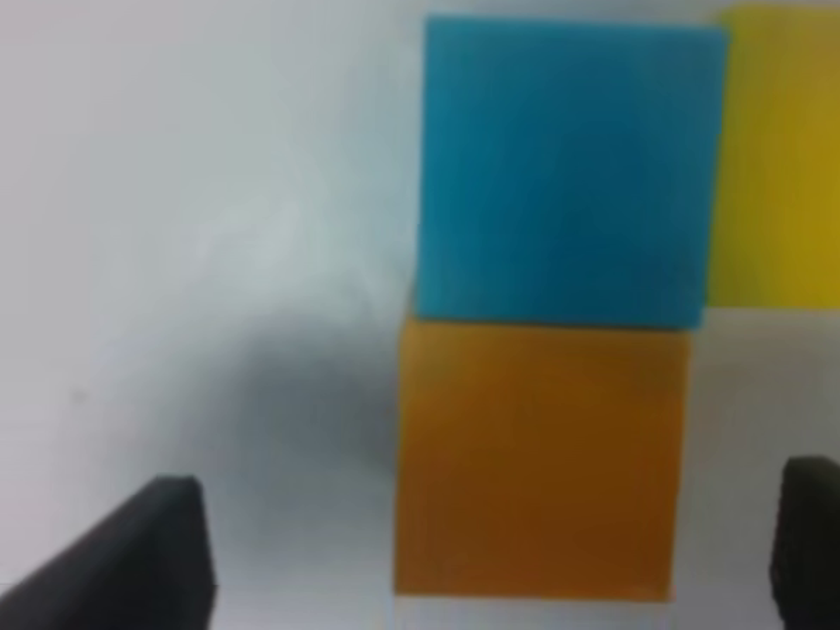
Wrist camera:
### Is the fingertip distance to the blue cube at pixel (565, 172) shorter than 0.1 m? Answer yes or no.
Yes

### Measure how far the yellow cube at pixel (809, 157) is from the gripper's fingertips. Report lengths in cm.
~6.9 cm

